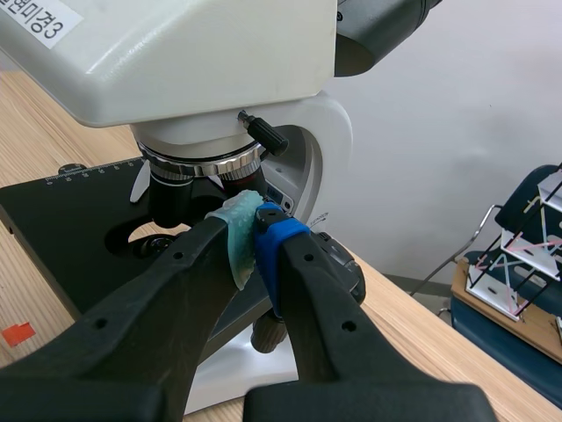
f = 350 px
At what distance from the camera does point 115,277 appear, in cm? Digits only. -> 16.1
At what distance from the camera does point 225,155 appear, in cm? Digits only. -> 15.4
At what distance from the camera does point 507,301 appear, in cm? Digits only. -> 100.4
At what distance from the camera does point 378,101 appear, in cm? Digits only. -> 113.4
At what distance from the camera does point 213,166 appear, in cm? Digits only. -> 15.2
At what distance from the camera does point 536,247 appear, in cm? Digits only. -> 95.9
